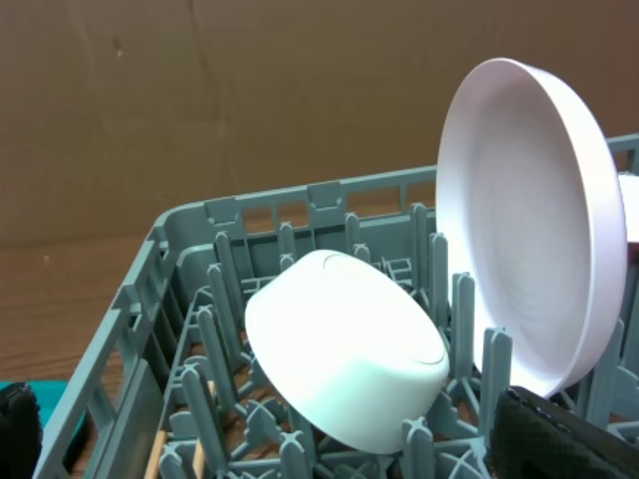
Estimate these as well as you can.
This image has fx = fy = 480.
- Tell me if the small white cup at <345, 340> would slide into a 1.8 inches opening without touching the sides.
Options: No | Yes
- No
- distance from camera to the small white cup at <345, 340>?
Options: 18.3 inches | 8.8 inches
- 8.8 inches
